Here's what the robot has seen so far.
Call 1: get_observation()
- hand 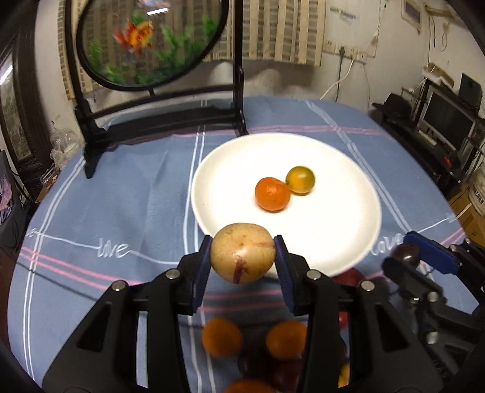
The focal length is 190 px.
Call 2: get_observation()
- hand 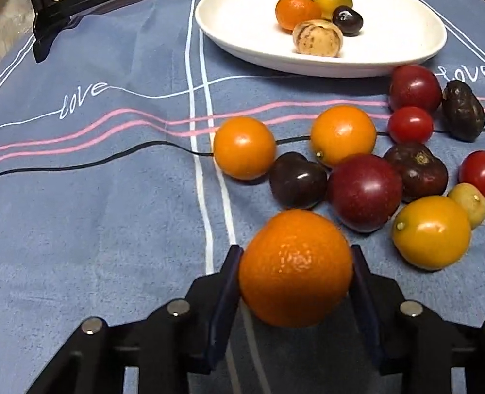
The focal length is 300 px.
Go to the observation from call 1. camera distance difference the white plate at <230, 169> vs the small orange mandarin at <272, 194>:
7 cm
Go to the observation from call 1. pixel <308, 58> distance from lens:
70 cm
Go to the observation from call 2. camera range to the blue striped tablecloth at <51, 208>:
18 cm
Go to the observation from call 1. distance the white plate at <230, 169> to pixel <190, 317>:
21 cm
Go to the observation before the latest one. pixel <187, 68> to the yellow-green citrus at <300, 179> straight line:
28 cm
